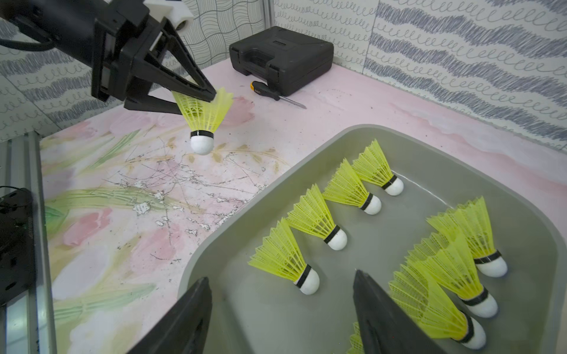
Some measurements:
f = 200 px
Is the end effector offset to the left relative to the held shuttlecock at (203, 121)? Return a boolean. false
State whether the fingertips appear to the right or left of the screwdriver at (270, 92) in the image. right
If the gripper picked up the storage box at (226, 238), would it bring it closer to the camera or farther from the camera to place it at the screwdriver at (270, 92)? farther
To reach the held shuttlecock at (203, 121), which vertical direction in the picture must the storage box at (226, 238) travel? up
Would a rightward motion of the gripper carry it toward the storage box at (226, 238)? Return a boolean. false
